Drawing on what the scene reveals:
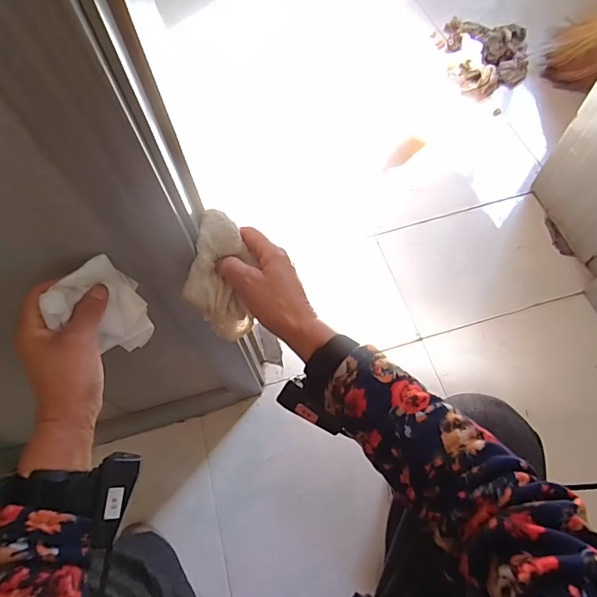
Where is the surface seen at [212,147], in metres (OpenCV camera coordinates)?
(-0.256, -0.448, 1.284)

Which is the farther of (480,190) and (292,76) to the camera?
(292,76)

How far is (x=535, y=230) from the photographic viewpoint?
106.1 cm

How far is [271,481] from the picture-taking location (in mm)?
848

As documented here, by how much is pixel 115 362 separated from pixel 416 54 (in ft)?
4.211

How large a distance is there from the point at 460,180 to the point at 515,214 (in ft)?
0.547

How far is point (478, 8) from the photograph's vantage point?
1.532 metres

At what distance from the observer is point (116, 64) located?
0.903 feet

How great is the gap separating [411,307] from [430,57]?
87.7 cm

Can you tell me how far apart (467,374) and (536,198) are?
0.514 metres

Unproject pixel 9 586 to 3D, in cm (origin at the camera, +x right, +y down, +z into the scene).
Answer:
(-20.0, 19.9, 30.8)

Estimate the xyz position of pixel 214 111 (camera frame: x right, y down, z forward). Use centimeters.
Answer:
(-25.1, -55.8, 128.9)

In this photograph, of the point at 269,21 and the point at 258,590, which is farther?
the point at 269,21

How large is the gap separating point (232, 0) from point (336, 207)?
0.876 metres

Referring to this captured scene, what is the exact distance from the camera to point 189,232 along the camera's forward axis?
423 mm

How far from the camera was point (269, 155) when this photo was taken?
1.296 m

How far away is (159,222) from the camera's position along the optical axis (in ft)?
1.297

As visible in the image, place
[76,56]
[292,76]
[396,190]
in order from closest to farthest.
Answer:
[76,56] → [396,190] → [292,76]

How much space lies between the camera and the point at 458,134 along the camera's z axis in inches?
49.42

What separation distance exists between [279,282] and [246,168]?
961mm

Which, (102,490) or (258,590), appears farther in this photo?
(258,590)

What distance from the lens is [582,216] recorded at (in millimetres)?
981

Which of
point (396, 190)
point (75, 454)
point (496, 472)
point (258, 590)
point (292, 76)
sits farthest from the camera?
point (292, 76)
